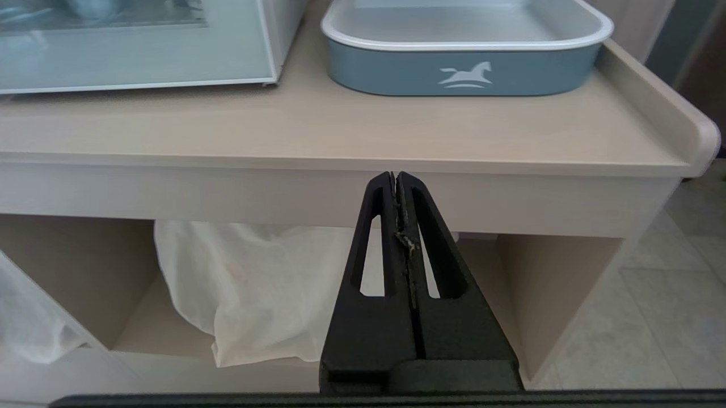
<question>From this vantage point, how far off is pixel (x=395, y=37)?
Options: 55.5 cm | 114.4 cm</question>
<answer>55.5 cm</answer>
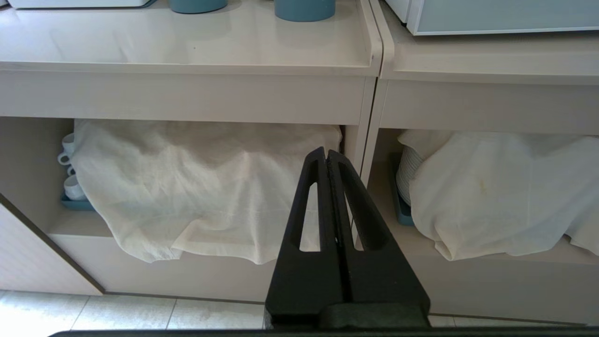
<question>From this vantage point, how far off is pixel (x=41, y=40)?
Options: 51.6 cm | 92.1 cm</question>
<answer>51.6 cm</answer>
